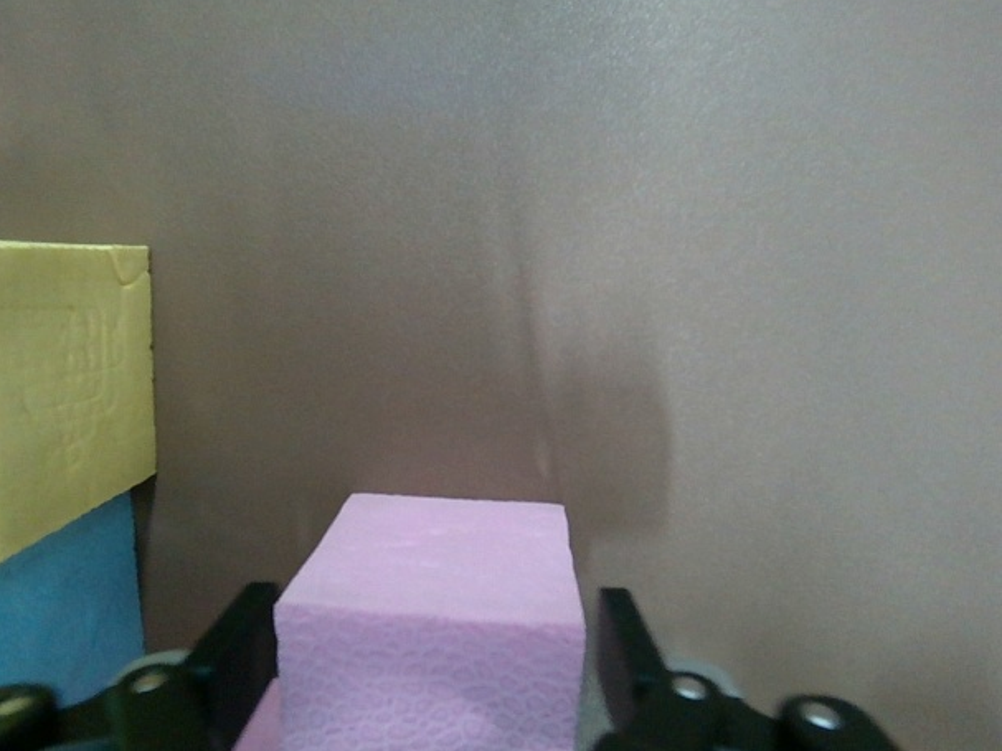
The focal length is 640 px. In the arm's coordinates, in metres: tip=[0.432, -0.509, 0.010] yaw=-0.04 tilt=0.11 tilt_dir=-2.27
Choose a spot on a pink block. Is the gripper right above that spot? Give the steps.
Pink block: at (426, 637)
Going straight down, the gripper lands at: (438, 630)
Gap right in the image: about 0.004 m
Gap up in the image: about 0.023 m
Image right, in the arm's axes = (cos(yaw), sin(yaw)) = (cos(-0.04), sin(-0.04)) = (0.999, -0.040)
Image up, in the arm's axes = (-sin(yaw), cos(yaw)) = (0.040, 0.999)
Move = gap right * image right + gap up * image up = 0.004 * (0.999, -0.040) + 0.023 * (0.040, 0.999) = (0.005, 0.023) m
Target = tip + move = (0.432, -0.509) + (0.005, 0.023) = (0.437, -0.486) m
Distance to move = sqrt(0.005^2 + 0.023^2) = 0.024 m
Lined up (within 0.02 m)? 0.024 >= 0.02, so no
